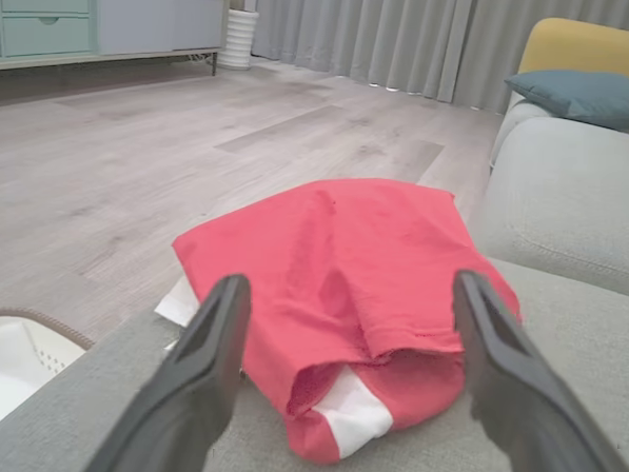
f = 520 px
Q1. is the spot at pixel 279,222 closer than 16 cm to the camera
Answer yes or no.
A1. No.

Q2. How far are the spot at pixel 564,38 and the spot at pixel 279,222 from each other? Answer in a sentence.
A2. The real-world distance between the spot at pixel 564,38 and the spot at pixel 279,222 is approximately 278 cm.

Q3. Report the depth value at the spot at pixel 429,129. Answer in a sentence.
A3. In this image, the depth of the spot at pixel 429,129 is roughly 278 cm.

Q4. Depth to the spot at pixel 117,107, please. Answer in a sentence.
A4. The distance from the camera to the spot at pixel 117,107 is 221 cm.

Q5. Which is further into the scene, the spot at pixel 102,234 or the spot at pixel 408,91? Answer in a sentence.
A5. Between the spot at pixel 102,234 and the spot at pixel 408,91, the more distant from the lens is the spot at pixel 408,91.

